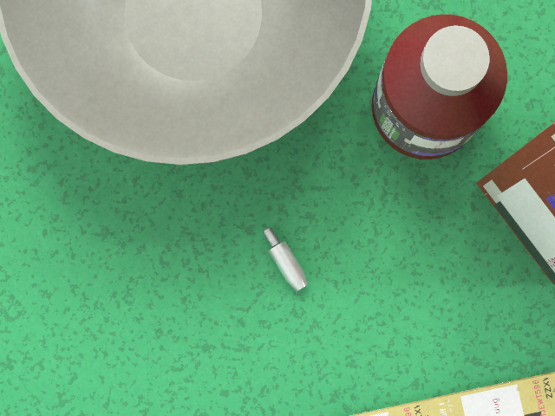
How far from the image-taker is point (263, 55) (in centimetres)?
72.4

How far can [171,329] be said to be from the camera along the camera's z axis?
71.6 cm

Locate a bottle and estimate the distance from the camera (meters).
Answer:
[438, 86], 0.602 meters

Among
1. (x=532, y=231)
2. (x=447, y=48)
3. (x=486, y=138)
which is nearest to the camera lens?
(x=447, y=48)

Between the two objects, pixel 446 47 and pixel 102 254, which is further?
pixel 102 254

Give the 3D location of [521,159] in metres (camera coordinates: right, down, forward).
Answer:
(0.110, -0.022, 0.599)

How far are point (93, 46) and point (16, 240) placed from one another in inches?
4.45

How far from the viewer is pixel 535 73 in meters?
0.73

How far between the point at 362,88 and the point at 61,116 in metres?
0.17

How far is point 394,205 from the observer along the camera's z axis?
0.72m

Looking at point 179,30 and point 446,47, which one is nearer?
point 446,47

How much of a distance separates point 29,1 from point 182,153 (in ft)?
0.37

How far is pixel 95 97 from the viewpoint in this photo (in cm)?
70.0

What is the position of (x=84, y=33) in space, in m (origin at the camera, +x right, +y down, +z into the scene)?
(-0.104, -0.094, 0.717)

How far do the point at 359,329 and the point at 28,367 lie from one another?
0.588 ft

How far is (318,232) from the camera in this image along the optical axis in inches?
28.40

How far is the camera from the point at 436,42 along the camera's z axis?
602 mm

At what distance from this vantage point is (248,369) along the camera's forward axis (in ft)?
2.34
